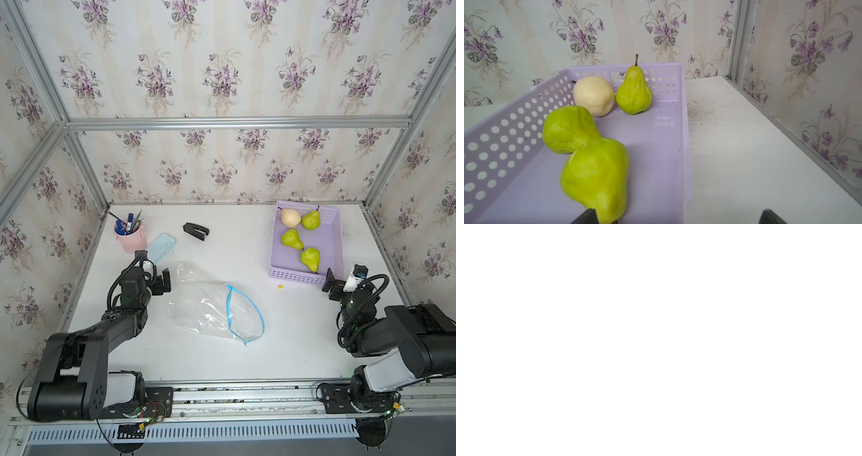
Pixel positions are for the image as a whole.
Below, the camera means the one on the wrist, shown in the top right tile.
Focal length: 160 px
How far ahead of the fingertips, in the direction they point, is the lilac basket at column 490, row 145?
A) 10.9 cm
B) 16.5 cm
A

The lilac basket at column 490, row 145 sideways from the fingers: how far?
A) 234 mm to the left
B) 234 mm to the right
A

